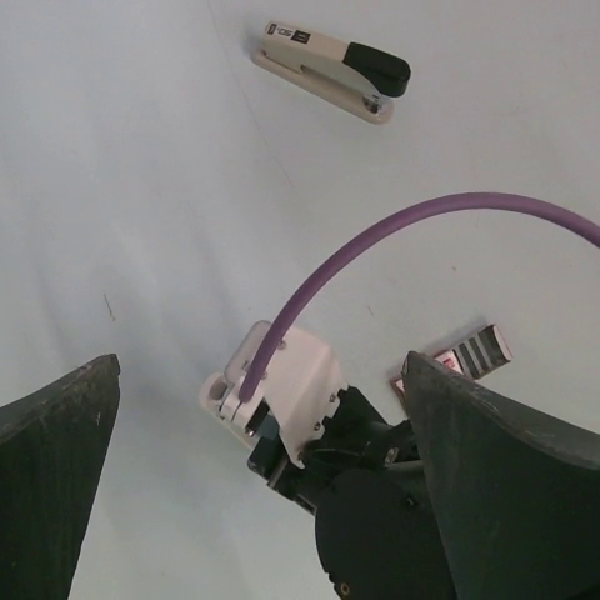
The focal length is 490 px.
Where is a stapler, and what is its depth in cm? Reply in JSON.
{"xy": [358, 78], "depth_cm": 46.8}
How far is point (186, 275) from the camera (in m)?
0.438
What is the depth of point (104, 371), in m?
0.136
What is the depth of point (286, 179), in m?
0.477
